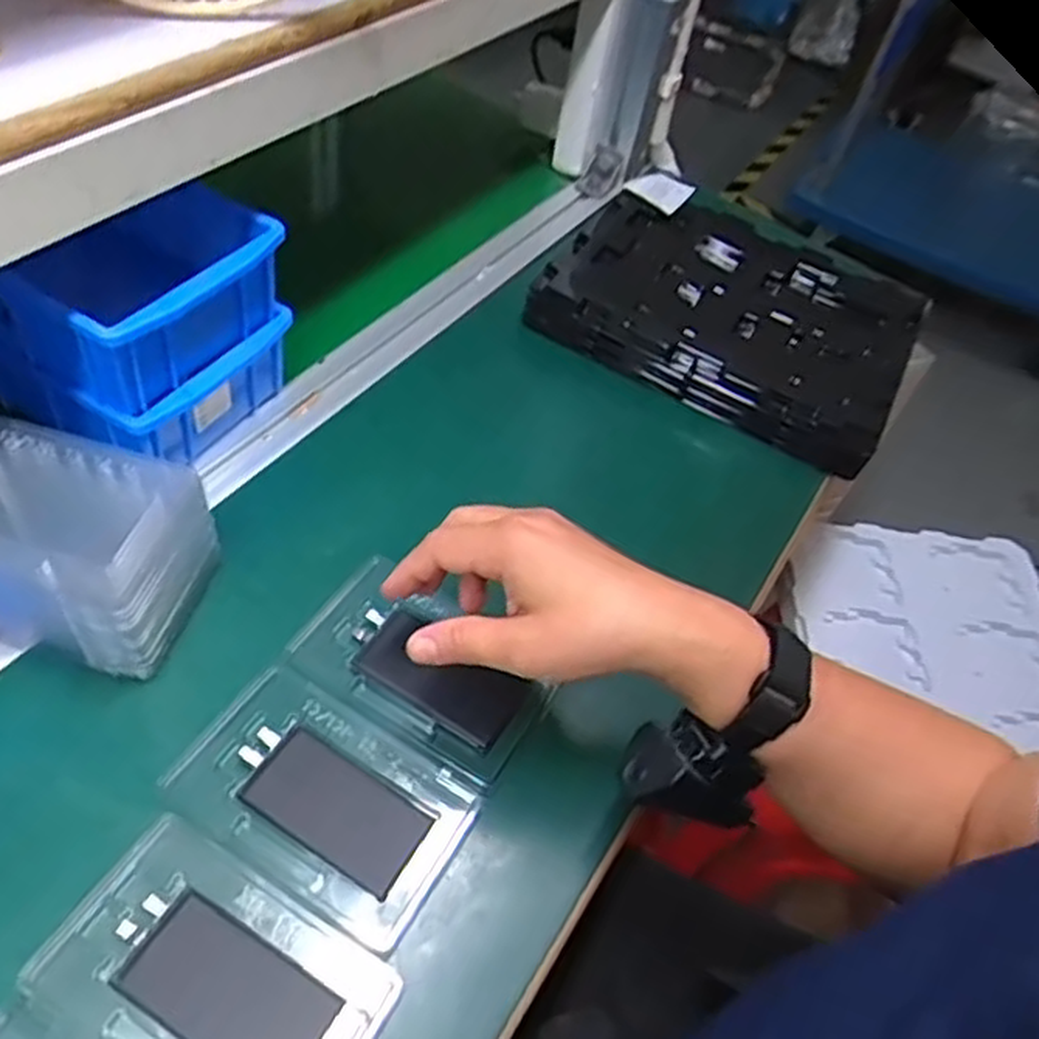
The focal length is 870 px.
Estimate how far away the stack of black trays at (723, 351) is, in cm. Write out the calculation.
Opposite edges: (561, 245), (893, 405)
Physical size ≈ 30.6 cm
Size in pixels = √((893 − 561)² + (405 − 245)²) = 369 px
Depth = focal length × physical size / size in pixels = 870 × 30.6 / 369 = 72.1 cm
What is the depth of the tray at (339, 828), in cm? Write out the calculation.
Opposite edges: (214, 723), (438, 880)
Physical size ≈ 13.1 cm
Size in pixels = √((438 − 214)² + (880 − 723)²) = 274 px
Depth = focal length × physical size / size in pixels = 870 × 13.1 / 274 = 41.6 cm
